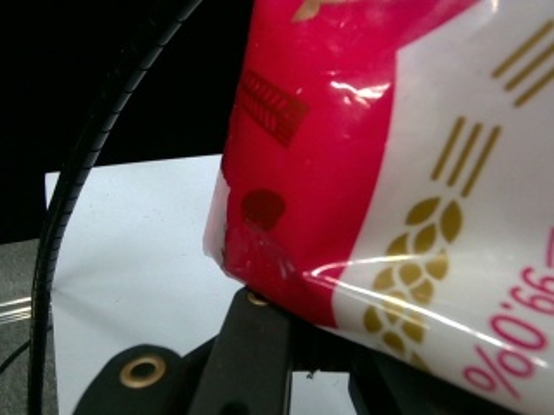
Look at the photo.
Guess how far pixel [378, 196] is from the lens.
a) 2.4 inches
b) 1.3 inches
a
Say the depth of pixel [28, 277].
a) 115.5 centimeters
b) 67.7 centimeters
a
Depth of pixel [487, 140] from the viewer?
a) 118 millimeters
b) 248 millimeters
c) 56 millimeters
c
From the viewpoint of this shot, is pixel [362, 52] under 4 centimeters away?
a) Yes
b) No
b
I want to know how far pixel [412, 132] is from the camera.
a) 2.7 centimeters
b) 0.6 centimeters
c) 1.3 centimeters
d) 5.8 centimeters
d
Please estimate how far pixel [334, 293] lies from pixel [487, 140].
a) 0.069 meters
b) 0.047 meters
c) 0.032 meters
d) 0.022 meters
c
